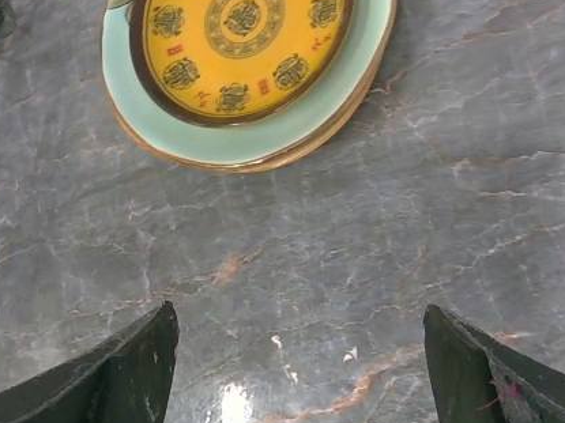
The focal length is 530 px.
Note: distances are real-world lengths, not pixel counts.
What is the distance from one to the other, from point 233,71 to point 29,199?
19.4cm

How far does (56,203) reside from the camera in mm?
405

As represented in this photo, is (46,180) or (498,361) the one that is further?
(46,180)

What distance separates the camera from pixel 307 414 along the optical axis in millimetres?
315

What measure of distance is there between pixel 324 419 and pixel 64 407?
256 mm

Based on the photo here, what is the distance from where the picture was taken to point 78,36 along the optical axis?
1.397 feet

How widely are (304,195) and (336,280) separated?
5.9cm

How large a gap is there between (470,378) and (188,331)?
0.27m

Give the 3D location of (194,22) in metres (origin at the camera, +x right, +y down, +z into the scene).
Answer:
(-0.058, -0.124, 0.360)

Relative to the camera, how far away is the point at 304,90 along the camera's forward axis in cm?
31.1

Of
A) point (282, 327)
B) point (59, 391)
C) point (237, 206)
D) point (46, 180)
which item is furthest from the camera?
point (46, 180)

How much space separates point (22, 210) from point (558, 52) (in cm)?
38.6

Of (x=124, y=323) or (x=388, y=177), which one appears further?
(x=124, y=323)

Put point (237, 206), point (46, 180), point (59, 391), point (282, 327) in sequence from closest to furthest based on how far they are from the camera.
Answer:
point (59, 391) < point (282, 327) < point (237, 206) < point (46, 180)

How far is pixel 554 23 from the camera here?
308 mm

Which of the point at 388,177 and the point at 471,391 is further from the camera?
the point at 388,177

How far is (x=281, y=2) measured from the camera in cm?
34.0

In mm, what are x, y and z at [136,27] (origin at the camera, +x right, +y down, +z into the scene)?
(-96, -122, 365)

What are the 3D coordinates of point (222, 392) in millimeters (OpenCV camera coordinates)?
(-38, 116, 336)

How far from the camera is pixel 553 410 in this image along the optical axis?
0.07m

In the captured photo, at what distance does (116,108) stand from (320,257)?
16.7 centimetres

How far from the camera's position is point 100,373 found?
0.10 m

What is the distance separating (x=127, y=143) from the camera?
393 millimetres
